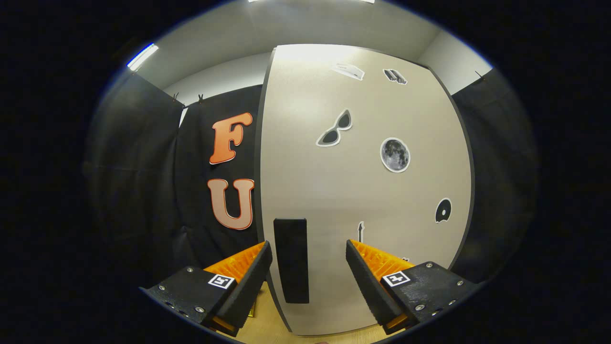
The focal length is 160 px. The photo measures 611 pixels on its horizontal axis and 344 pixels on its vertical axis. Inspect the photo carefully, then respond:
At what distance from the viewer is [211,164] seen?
73.4cm

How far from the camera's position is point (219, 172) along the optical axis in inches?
28.54

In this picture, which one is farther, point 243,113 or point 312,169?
point 243,113

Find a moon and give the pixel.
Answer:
[395,155]

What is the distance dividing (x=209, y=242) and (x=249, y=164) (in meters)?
0.583

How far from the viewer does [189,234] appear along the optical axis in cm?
66.4

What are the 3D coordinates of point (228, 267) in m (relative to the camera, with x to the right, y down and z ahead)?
(-0.061, 0.077, 0.088)

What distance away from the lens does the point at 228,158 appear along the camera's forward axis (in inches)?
28.86

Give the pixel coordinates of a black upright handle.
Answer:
(291, 260)

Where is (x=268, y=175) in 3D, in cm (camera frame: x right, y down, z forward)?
(-5.1, -0.4, 18.8)

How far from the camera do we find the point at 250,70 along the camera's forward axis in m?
0.881

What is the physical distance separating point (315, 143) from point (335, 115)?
56mm

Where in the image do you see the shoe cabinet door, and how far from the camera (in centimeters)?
[362,190], 18.7 centimeters

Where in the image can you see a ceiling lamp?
(142, 57)

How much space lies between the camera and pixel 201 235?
692 mm

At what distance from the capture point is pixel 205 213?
0.708 m

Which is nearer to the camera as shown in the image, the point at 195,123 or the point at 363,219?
the point at 363,219

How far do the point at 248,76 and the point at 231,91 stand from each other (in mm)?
208

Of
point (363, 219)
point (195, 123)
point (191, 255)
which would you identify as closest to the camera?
point (363, 219)

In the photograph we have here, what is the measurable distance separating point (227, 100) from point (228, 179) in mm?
615

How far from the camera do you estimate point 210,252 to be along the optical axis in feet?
2.254
